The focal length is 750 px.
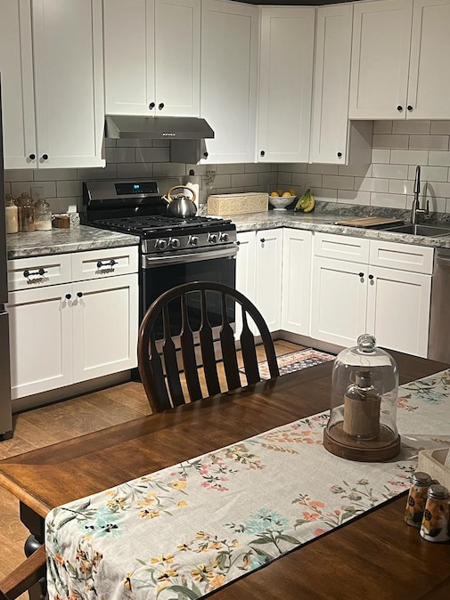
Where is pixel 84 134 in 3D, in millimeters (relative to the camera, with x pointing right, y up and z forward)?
(-816, 958, 4326)

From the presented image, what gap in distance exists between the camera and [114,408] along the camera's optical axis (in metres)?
4.18

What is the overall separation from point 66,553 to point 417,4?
13.6 ft

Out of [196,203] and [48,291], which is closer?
[48,291]

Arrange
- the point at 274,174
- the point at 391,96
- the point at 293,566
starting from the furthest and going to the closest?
1. the point at 274,174
2. the point at 391,96
3. the point at 293,566

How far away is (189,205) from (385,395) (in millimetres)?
3339

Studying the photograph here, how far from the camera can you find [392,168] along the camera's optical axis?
5232 millimetres

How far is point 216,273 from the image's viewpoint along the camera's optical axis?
4772mm

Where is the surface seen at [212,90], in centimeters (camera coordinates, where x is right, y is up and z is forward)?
(-8, 140, 495)

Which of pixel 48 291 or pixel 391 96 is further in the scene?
pixel 391 96

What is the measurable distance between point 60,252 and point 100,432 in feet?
7.35

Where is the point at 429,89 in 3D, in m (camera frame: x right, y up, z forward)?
(1.26, 1.30, 4.58)

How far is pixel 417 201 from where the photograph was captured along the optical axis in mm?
5019

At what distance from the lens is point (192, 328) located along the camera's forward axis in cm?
467

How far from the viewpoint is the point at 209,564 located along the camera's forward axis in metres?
1.28

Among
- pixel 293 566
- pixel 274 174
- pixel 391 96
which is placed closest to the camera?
pixel 293 566

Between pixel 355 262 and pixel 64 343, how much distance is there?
1.91 metres

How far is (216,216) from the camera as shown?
204 inches

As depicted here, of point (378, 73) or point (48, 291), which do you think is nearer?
point (48, 291)

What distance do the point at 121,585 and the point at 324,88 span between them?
4.45m

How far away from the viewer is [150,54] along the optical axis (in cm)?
455

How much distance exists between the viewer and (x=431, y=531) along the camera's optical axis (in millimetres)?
1371

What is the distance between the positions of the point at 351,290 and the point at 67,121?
6.77 feet
